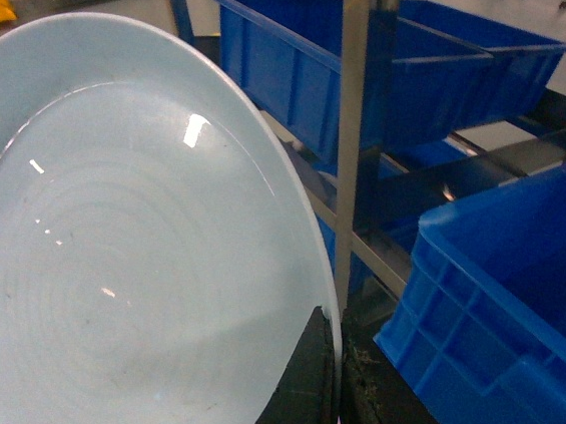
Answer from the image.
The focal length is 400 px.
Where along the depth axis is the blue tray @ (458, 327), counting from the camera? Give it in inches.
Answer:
The blue tray @ (458, 327) sits about 11.0 inches away.
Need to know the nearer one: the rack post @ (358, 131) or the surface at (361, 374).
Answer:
The surface at (361, 374) is closer to the camera.
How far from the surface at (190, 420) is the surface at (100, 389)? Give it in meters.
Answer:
roughly 0.037 meters
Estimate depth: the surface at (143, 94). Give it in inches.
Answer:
That's 4.9 inches.
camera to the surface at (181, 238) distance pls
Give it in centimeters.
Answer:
About 12.2 centimeters from the camera.
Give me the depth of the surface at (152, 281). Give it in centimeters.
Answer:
12.6 centimeters, roughly.
